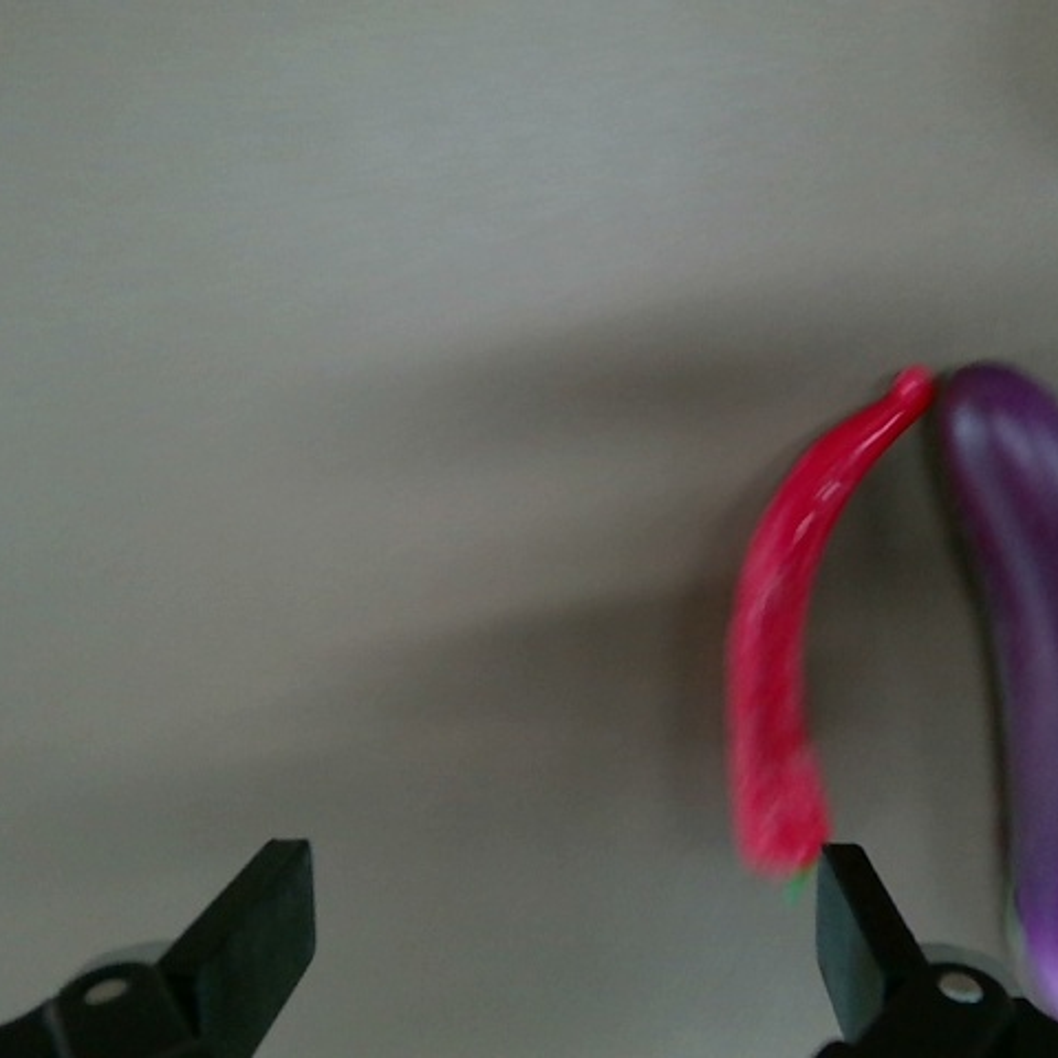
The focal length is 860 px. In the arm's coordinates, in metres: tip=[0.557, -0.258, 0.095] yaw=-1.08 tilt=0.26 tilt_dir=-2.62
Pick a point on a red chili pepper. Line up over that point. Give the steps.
Red chili pepper: pixel (779, 794)
Going straight down, the gripper lands at: (584, 624)
Offset right in the picture ≈ 0.059 m
Offset up in the picture ≈ -0.051 m
Picture right, in the arm's axes = (cos(yaw), sin(yaw)) = (cos(-1.08), sin(-1.08)) = (0.471, -0.882)
Picture up, in the arm's axes = (-sin(yaw), cos(yaw)) = (0.882, 0.471)
Move = offset right × picture right + offset up × picture up = 0.059 × (0.471, -0.882) + (-0.051) × (0.882, 0.471) = (-0.017, -0.076) m
Goal = tip + move = (0.557, -0.258) + (-0.017, -0.076) = (0.540, -0.334) m
Distance to move = √((-0.017)² + (-0.076)²) = 0.078 m
Already lined up (within 0.02 m)? 0.078 ≥ 0.02, so no
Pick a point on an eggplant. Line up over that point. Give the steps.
Eggplant: pixel (1034, 501)
Going straight down, the gripper lands at: (584, 624)
Offset right in the picture ≈ 0.118 m
Offset up in the picture ≈ 0.048 m
Picture right, in the arm's axes = (cos(yaw), sin(yaw)) = (cos(-1.08), sin(-1.08)) = (0.471, -0.882)
Picture up, in the arm's axes = (-sin(yaw), cos(yaw)) = (0.882, 0.471)
Move = offset right × picture right + offset up × picture up = 0.118 × (0.471, -0.882) + 0.048 × (0.882, 0.471) = (0.098, -0.081) m
Goal = tip + move = (0.557, -0.258) + (0.098, -0.081) = (0.655, -0.339) m
Distance to move = √(0.098² + (-0.081)²) = 0.127 m
Already lined up (within 0.02 m)? 0.127 ≥ 0.02, so no
